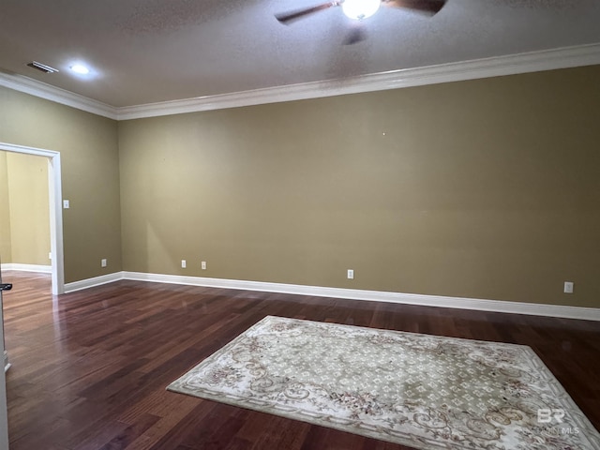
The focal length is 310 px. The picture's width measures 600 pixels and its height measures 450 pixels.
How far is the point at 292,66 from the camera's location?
375cm

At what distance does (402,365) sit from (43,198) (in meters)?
6.83

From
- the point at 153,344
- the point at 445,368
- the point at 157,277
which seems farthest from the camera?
the point at 157,277

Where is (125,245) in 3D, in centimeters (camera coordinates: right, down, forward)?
(-313, 36, 554)

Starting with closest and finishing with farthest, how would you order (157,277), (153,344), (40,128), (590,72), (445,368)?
1. (445,368)
2. (153,344)
3. (590,72)
4. (40,128)
5. (157,277)

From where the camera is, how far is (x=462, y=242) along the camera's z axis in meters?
3.88

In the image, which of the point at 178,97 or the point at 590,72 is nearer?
the point at 590,72

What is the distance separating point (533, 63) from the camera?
3545 millimetres

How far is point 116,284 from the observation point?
516cm

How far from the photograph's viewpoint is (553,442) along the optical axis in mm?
1654

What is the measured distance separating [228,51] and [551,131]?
3753 mm

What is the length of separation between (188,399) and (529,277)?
3857 millimetres

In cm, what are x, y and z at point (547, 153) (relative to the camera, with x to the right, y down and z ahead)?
(285, -83, 357)

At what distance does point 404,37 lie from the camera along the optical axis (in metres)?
3.10

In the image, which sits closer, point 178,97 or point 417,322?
point 417,322

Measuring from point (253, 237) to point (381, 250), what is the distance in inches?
75.0

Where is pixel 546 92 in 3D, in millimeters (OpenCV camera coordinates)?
(2825, -1523, 3551)

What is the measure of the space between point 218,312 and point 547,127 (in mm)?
4415

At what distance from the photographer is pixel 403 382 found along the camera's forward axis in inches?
87.8

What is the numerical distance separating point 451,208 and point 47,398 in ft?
14.0

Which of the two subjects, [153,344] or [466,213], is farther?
[466,213]

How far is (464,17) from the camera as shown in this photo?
2.77 meters

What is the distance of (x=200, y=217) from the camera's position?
16.6 ft
